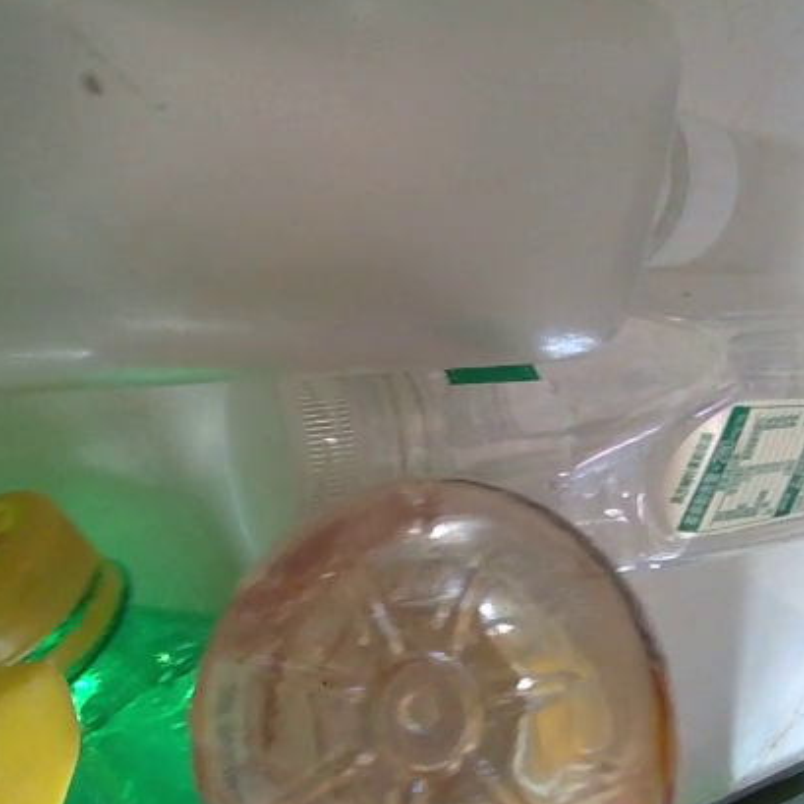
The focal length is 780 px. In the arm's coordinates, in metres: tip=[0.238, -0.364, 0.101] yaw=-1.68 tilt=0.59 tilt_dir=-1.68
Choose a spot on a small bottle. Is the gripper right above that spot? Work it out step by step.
Small bottle: pixel (757, 405)
Spot straight below the gripper: (216, 446)
Gap right in the picture ≈ 0.083 m
Gap up in the picture ≈ 0.009 m
Picture right, in the arm's axes = (cos(yaw), sin(yaw)) = (cos(-1.68), sin(-1.68)) = (-0.109, -0.994)
Picture up, in the arm's axes = (-sin(yaw), cos(yaw)) = (0.994, -0.109)
Move = gap right × picture right + gap up × picture up = 0.083 × (-0.109, -0.994) + 0.009 × (0.994, -0.109) = (0.000, -0.083) m
Goal = tip + move = (0.238, -0.364) + (0.000, -0.083) = (0.238, -0.447) m
Distance to move = √(0.000² + (-0.083)²) = 0.083 m
Lined up (within 0.02 m)? 0.083 ≥ 0.02, so no
